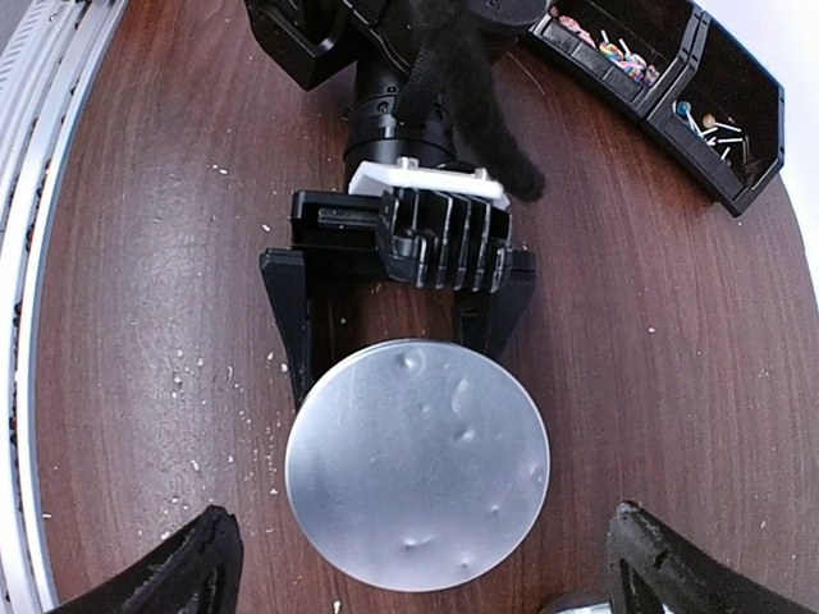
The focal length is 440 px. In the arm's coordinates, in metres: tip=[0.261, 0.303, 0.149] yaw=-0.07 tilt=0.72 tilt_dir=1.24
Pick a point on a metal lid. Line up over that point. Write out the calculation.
Metal lid: at (416, 470)
Where the gripper would land: (396, 508)
Offset right in the picture ≈ 0.006 m
Offset up in the picture ≈ 0.012 m
Picture right, in the arm's axes = (cos(yaw), sin(yaw)) = (cos(-0.07), sin(-0.07)) = (0.998, -0.070)
Picture up, in the arm's axes = (-sin(yaw), cos(yaw)) = (0.070, 0.998)
Move = offset right × picture right + offset up × picture up = 0.006 × (0.998, -0.070) + 0.012 × (0.070, 0.998) = (0.007, 0.012) m
Target = tip + move = (0.261, 0.303) + (0.007, 0.012) = (0.268, 0.315) m
Distance to move = √(0.007² + 0.012²) = 0.014 m
Already lined up (within 0.02 m)? 0.014 < 0.02, so yes
